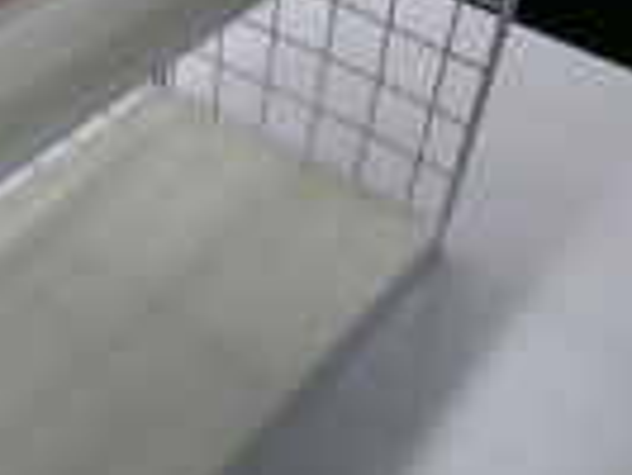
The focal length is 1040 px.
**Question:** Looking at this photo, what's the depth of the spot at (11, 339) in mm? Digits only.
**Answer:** 367

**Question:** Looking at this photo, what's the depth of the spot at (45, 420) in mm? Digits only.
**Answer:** 343

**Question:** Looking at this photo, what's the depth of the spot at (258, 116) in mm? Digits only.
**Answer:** 503

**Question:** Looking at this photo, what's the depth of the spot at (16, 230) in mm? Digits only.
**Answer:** 408

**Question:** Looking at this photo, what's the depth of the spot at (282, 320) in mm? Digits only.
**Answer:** 392

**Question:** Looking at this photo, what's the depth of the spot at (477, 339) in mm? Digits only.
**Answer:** 421

